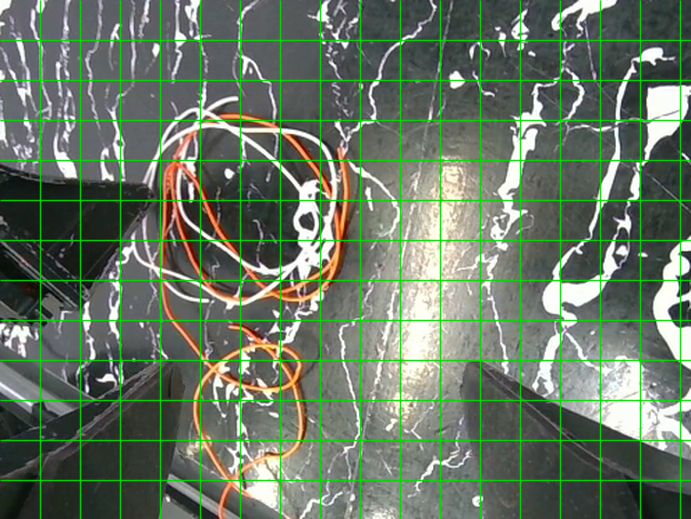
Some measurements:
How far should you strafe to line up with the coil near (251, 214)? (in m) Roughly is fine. left by 0.04 metres
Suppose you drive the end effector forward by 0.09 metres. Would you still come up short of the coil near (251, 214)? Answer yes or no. yes
